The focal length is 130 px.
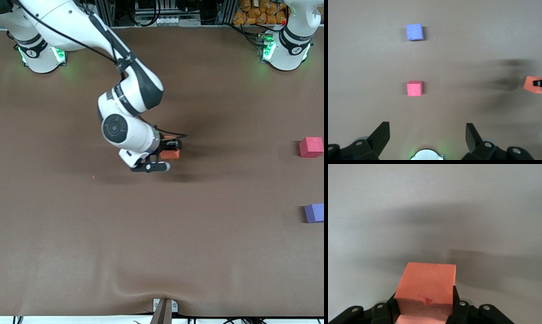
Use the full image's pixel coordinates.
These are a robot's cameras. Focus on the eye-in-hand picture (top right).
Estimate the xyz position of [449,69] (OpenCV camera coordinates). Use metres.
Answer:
(0.067, -0.056, 0.627)

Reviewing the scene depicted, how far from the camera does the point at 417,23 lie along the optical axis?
0.579 metres

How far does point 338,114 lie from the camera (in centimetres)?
68.7

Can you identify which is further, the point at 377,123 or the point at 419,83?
the point at 377,123

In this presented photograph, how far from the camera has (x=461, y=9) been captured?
564mm

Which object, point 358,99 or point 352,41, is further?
point 358,99

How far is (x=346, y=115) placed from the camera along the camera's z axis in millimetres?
687

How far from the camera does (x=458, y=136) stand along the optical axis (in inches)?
28.00

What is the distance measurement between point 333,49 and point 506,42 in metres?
0.812

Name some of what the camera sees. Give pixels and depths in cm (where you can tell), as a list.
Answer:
- orange block [531,83]
- purple-blue cube [414,32]: 53.3 cm
- red-pink cube [414,88]: 58.8 cm

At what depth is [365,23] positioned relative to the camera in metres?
0.580

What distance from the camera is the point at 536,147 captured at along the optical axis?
72.5 centimetres

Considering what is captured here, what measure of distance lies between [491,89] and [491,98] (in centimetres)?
4.7

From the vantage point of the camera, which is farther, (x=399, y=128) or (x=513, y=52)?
(x=399, y=128)

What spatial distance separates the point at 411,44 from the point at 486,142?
56.1cm

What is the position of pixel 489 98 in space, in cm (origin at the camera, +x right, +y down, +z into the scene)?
(27.2, 8.9, 65.9)

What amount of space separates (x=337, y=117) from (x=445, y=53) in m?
0.665

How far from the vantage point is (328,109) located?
2.229 feet
